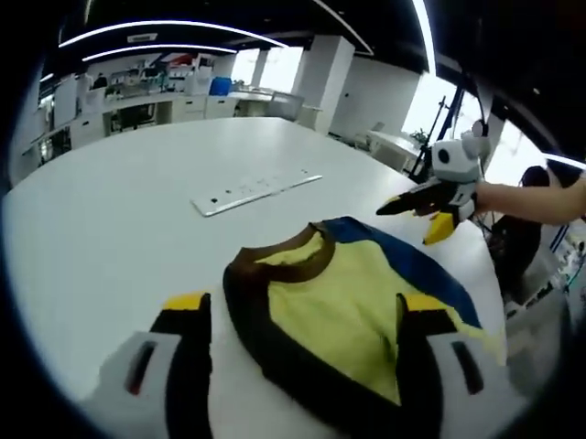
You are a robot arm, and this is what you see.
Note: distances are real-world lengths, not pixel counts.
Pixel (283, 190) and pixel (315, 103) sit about 163.7 inches from each other.
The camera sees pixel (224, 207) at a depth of 10.8 inches.
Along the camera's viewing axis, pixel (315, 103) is 147.1 inches out.
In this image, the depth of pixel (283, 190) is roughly 14.1 inches.
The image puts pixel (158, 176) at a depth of 11.3 inches.
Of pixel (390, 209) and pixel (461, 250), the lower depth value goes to pixel (390, 209).
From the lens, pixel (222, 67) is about 195.1 inches away.
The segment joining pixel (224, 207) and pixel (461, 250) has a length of 21.5 inches.
